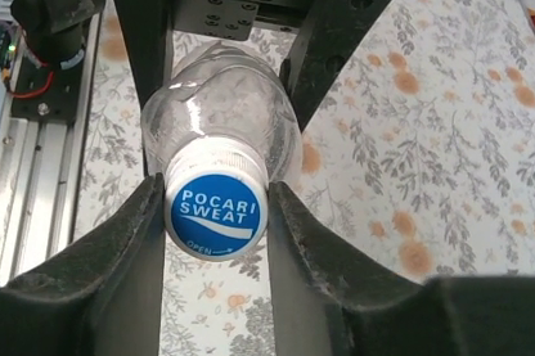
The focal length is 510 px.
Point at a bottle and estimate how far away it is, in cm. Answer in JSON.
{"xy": [220, 174], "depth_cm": 13.3}
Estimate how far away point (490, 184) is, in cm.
65.9
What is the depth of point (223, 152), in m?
0.140
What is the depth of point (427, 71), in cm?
74.7
